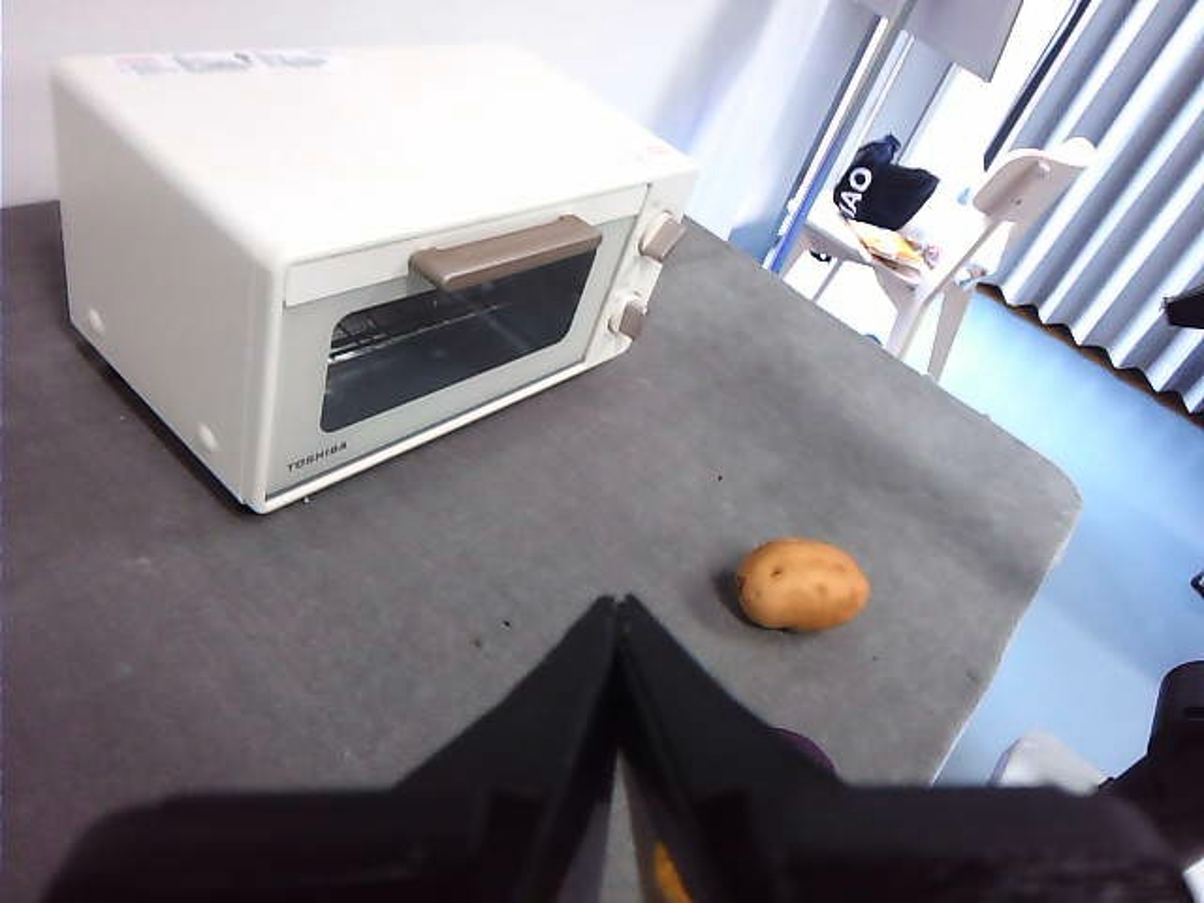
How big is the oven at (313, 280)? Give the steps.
Actual size ≈ 40.8 cm
Endpoints: (67, 288), (661, 269)
Apparent size = √((661 - 67)² + (288 - 269)²) = 594 px
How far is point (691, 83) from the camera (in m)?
1.31
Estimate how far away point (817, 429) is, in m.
0.80
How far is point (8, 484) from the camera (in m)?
0.49
